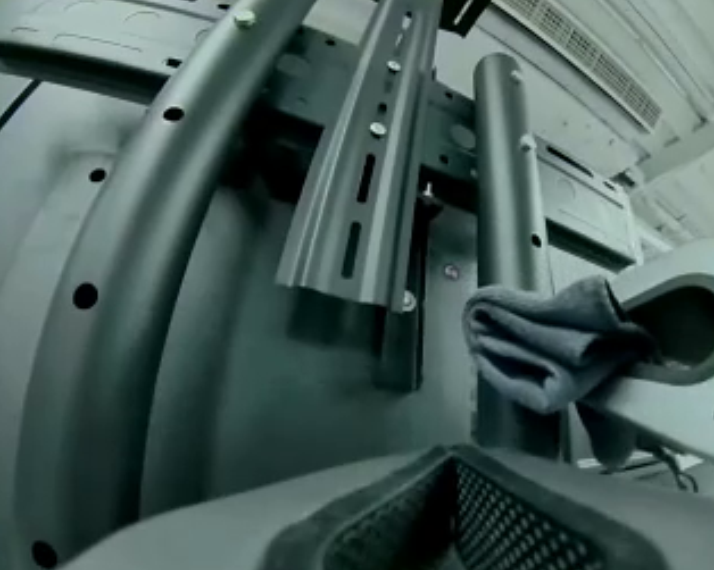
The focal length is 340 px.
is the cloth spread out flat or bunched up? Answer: it's bunched up and folded over itself.
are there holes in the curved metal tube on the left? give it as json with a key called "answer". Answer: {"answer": "yes"}
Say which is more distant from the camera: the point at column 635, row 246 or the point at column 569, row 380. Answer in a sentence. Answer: The point at column 635, row 246 is the farther one.
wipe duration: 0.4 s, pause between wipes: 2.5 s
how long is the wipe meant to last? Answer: 0.4 s
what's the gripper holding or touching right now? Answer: it has a crumpled blue-grey cloth at the finger on the right.
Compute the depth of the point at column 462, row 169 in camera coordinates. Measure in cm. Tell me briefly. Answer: 26.6 cm, roughly.
